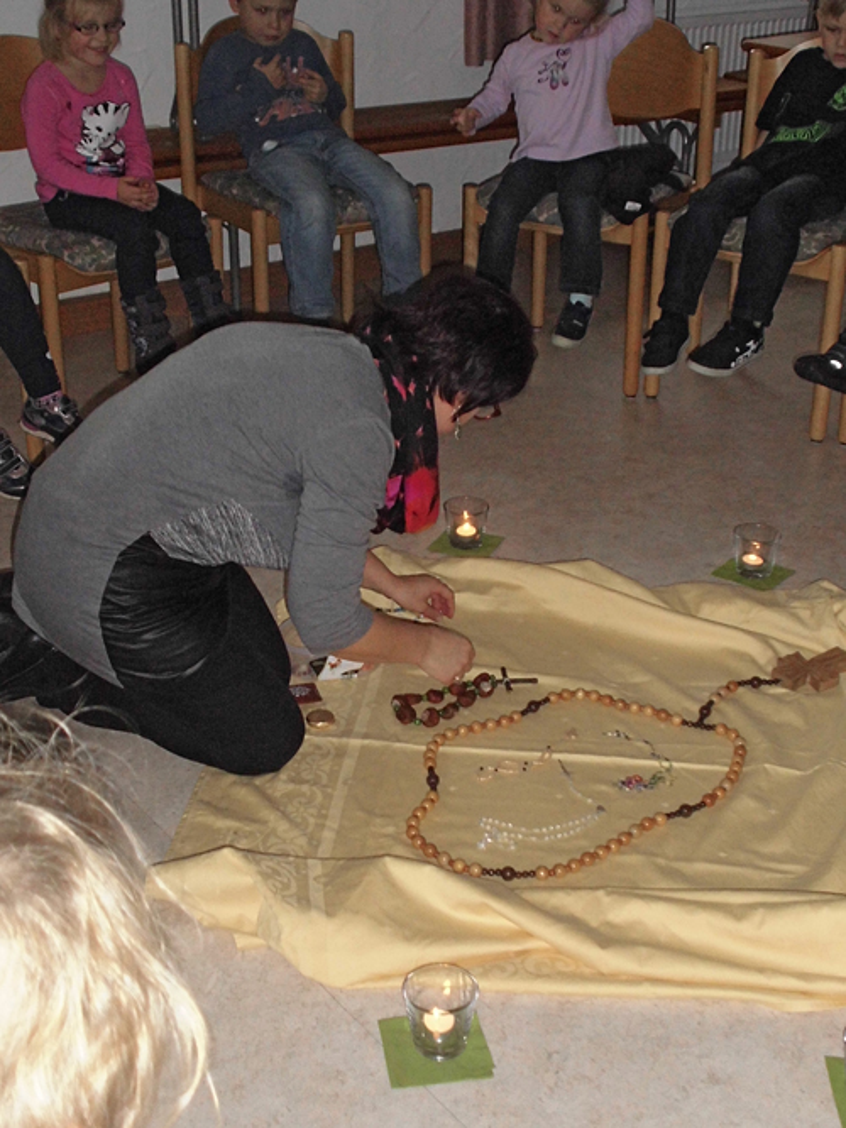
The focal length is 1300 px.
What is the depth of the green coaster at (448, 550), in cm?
264.1
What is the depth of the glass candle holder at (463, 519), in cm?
261.5
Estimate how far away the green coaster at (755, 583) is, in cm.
250.0
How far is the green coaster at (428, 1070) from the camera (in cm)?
146.3
